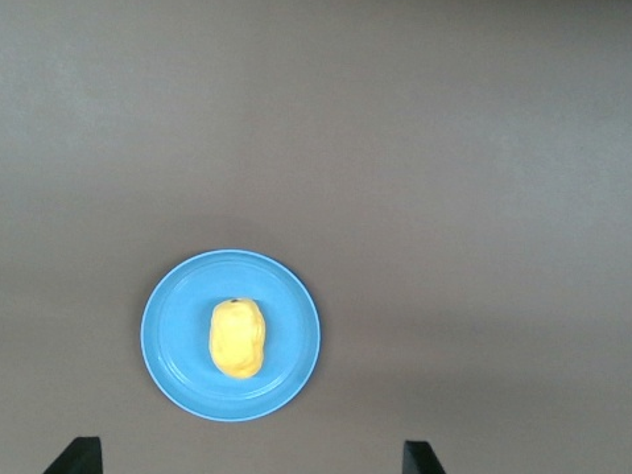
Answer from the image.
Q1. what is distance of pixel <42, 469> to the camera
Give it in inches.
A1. I'd estimate 22.7 inches.

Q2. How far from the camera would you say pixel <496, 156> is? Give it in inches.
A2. About 23.3 inches from the camera.

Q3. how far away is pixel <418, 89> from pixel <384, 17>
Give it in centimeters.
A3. About 8.4 centimeters apart.

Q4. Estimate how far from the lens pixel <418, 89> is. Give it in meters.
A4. It's 0.576 meters away.

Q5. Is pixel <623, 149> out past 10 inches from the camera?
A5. Yes

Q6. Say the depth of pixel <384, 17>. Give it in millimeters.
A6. Approximately 565 millimeters.

